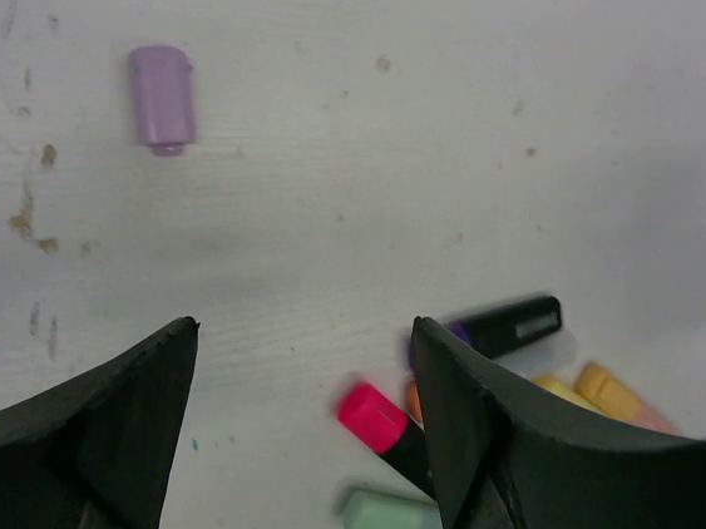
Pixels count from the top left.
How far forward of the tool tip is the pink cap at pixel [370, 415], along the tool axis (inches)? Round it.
1 inch
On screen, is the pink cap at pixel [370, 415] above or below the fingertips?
Below
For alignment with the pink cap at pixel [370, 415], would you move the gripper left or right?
Right
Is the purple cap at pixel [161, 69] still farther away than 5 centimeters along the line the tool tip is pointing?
Yes
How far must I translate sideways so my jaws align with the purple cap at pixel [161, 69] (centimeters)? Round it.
Left: 6 centimeters
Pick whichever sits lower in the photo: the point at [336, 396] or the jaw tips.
The point at [336, 396]
